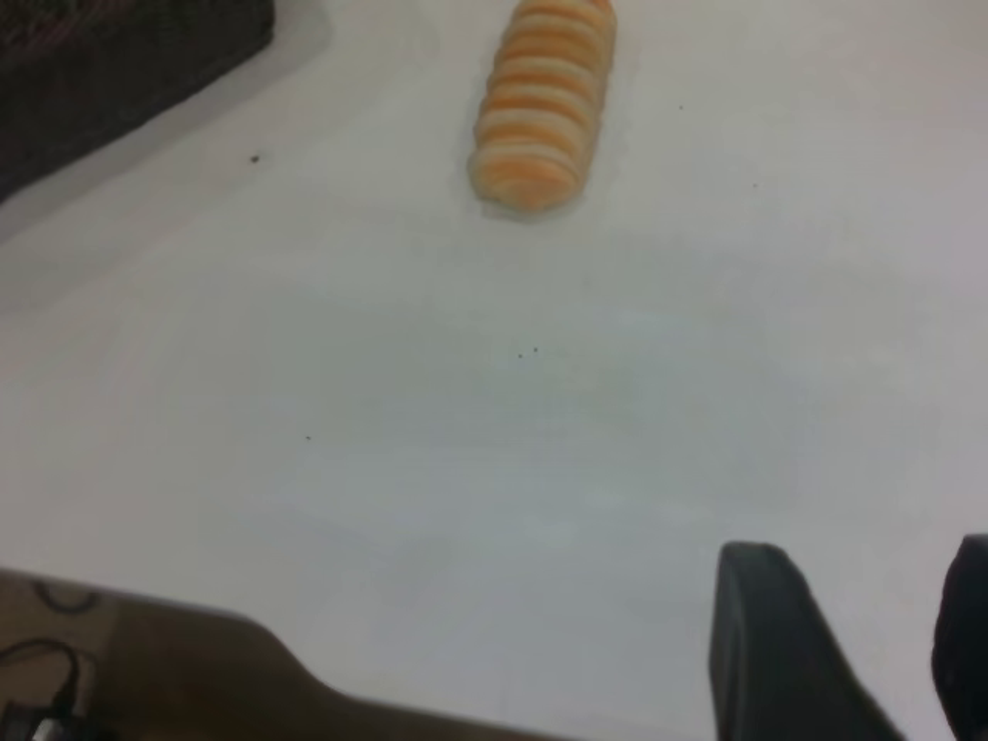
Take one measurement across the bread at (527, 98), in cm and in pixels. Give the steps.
True size: about 6.3 cm
Opposite edges: (486, 90), (601, 113)
Size in the image = sqrt((601 - 486)^2 + (113 - 90)^2) = 117 px
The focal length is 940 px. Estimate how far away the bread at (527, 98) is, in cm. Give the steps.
Distance = focal length * true size / size in the image = 940 * 6.3 / 117 = 50.6 cm
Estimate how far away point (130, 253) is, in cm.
50.4
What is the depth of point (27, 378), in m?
0.473
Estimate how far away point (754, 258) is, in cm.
49.6
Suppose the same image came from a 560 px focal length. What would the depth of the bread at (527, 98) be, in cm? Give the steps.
Distance = focal length * true size / size in the image = 560 * 6.3 / 117 = 30.2 cm
